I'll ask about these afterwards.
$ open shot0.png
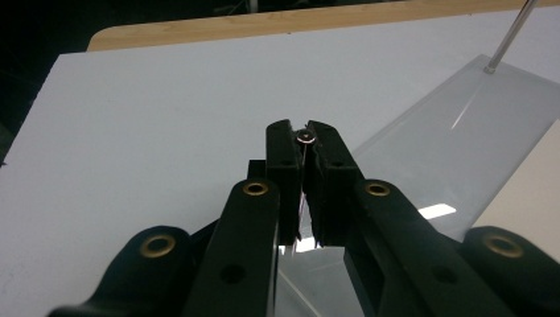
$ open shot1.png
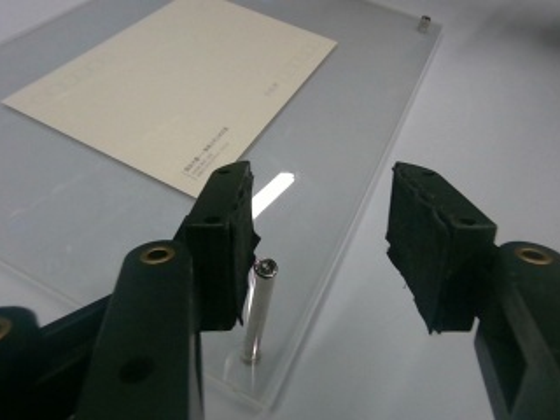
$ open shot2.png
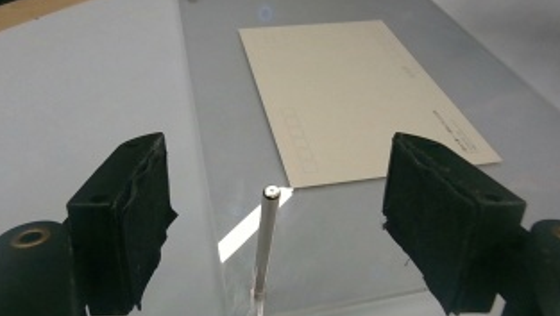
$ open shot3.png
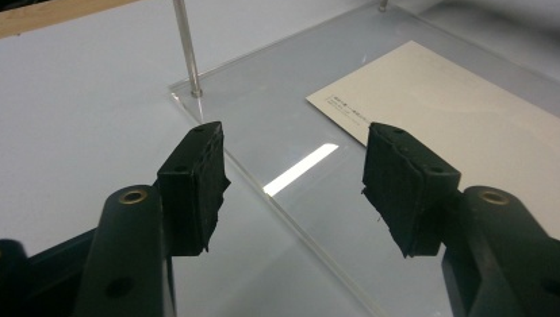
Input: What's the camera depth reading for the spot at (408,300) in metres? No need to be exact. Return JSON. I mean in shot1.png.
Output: {"result_m": 0.17}
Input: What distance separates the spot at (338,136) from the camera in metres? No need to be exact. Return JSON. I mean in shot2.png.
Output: {"result_m": 0.25}
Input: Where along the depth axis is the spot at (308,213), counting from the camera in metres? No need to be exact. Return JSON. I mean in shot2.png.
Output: {"result_m": 0.21}
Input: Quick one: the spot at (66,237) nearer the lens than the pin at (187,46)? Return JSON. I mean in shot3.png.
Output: {"result": true}
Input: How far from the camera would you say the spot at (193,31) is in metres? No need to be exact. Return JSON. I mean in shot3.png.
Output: {"result_m": 0.27}
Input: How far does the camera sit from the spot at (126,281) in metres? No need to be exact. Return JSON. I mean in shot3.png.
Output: {"result_m": 0.05}
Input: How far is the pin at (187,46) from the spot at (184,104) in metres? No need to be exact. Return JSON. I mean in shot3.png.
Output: {"result_m": 0.04}
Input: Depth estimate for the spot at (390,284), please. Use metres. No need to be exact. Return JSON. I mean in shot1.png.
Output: {"result_m": 0.17}
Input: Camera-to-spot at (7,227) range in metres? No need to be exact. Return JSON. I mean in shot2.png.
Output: {"result_m": 0.19}
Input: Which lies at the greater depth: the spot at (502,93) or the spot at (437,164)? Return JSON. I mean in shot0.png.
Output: {"result": "spot at (502,93)"}
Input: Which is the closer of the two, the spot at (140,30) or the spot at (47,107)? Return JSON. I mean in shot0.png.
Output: {"result": "spot at (47,107)"}
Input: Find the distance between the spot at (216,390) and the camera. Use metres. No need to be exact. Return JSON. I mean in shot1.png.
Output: {"result_m": 0.14}
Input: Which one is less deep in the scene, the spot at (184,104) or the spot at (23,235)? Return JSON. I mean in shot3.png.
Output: {"result": "spot at (23,235)"}
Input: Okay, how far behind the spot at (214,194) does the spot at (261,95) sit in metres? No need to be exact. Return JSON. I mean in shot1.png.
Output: {"result_m": 0.16}
